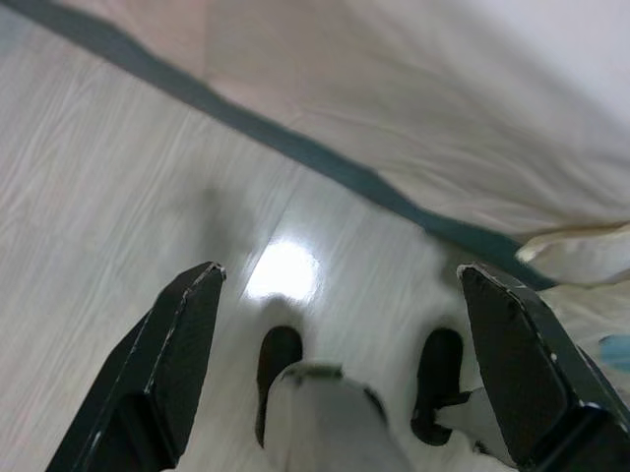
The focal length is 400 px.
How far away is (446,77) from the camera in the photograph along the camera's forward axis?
0.940ft

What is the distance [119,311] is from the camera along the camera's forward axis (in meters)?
0.62

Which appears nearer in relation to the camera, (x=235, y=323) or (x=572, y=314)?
(x=572, y=314)

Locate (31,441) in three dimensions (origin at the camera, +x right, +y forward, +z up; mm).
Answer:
(-424, 589, -307)

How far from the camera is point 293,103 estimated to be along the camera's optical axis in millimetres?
417

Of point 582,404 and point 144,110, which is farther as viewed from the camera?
point 144,110

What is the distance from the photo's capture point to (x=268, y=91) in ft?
1.38

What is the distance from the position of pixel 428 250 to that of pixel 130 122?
1.734 ft

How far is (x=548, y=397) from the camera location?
0.07m

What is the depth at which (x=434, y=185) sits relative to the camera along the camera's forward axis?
427mm

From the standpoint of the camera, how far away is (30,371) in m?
0.60

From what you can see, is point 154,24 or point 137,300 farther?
point 137,300

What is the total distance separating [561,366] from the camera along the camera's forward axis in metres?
0.07

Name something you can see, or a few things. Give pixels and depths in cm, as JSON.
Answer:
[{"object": "floor", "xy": [89, 178], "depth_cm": 61.7}]

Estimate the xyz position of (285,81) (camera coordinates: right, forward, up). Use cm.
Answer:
(-3.0, 38.7, 14.9)

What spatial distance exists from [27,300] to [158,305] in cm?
66.5

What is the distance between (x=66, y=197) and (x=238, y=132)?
28.4cm

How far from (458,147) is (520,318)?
0.969 feet
